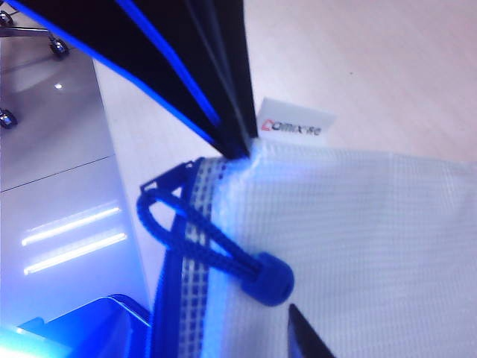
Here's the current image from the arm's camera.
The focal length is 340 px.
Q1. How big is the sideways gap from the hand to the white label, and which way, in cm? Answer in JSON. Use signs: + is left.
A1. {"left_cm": -1.9}

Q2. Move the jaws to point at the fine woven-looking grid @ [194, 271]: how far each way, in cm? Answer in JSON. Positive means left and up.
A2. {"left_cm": 0.5, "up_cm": 0.7}

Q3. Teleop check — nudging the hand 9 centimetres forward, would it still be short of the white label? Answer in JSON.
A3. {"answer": false}

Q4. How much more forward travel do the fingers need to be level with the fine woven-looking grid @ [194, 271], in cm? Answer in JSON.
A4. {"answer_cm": 0.8}

